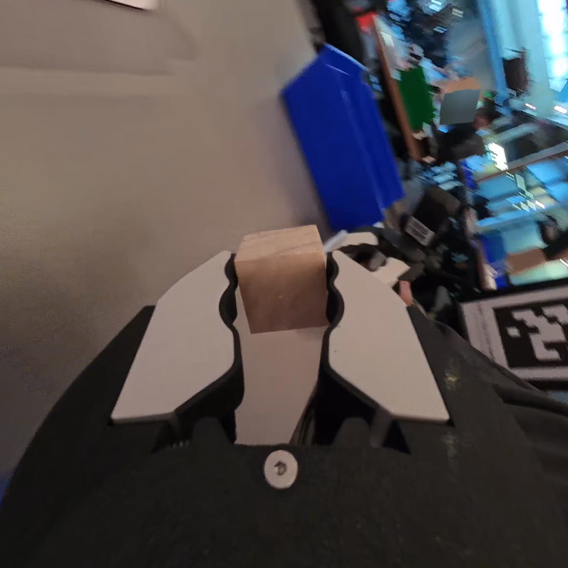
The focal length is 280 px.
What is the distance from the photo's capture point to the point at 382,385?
0.223ft

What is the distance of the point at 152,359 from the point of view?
7.5 cm

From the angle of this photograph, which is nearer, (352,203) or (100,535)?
(100,535)

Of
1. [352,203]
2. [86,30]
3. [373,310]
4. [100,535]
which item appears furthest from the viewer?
[352,203]

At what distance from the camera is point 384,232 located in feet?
1.340

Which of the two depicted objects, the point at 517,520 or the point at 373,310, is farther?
the point at 373,310

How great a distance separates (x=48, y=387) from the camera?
0.179 metres

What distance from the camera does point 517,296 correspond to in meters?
0.688

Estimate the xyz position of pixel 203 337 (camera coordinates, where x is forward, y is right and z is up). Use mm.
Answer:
(81, -23, -15)

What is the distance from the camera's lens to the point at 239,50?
40.7 centimetres

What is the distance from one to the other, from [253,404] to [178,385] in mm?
260

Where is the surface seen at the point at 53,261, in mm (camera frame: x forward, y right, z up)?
(192, -158, 16)

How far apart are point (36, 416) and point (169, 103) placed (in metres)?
0.299

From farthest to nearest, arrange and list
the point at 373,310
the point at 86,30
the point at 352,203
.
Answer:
the point at 352,203, the point at 86,30, the point at 373,310

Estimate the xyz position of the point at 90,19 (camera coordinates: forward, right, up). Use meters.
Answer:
(0.241, -0.171, 0.235)

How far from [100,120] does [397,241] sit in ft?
1.208

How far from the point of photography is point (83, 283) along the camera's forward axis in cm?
20.4

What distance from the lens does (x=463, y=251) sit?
3.154 m

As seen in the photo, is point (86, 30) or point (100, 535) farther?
point (86, 30)

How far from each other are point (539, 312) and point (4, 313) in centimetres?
90.6

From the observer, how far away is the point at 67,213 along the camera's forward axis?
20.3 centimetres

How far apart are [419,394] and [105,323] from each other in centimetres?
21.9

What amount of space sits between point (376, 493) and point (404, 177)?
476.1 centimetres
